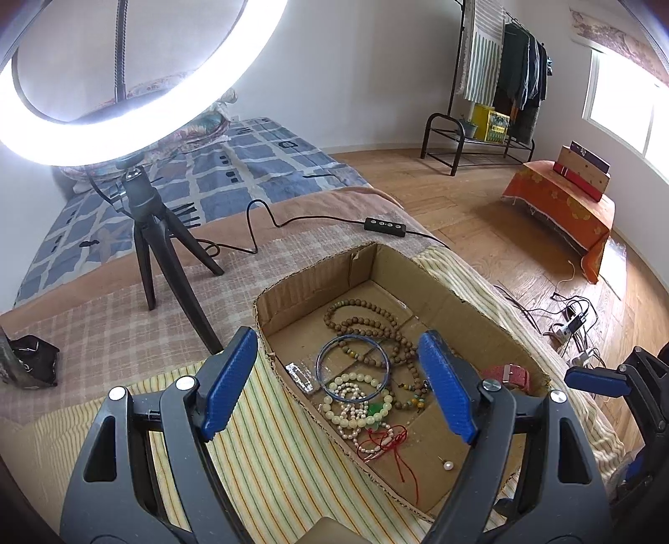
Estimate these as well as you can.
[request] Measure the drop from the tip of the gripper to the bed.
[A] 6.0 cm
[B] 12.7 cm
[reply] [B]
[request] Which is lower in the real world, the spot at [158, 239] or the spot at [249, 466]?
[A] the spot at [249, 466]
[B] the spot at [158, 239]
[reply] [A]
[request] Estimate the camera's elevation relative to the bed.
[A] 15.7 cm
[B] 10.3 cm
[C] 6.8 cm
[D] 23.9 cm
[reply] [D]
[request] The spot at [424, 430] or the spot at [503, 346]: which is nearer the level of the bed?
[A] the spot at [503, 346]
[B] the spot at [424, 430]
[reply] [B]
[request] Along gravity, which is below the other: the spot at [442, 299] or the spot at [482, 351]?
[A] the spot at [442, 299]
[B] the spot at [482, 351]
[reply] [B]
